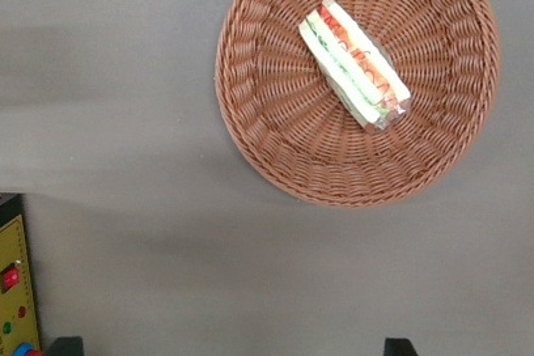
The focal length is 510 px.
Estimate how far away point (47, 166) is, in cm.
61.0
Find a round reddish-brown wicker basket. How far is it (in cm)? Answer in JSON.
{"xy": [274, 124], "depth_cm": 58.4}
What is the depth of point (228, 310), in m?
0.66
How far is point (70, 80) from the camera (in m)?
0.58
